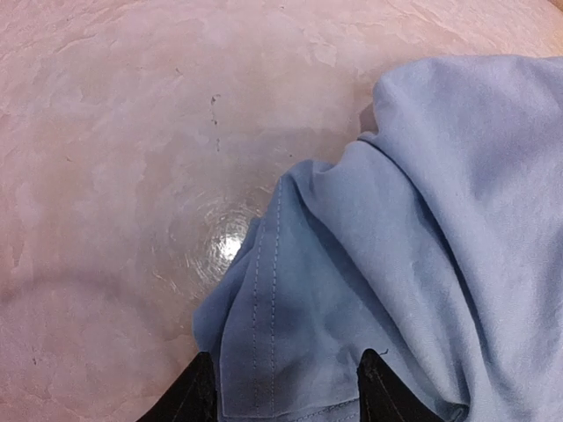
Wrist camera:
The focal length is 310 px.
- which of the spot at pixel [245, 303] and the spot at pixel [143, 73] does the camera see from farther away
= spot at pixel [143, 73]
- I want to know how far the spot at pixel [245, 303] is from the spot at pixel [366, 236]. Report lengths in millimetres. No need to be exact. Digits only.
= 49
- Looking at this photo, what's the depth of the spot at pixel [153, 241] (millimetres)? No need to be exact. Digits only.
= 123
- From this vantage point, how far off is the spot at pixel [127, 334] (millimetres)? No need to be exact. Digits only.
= 112
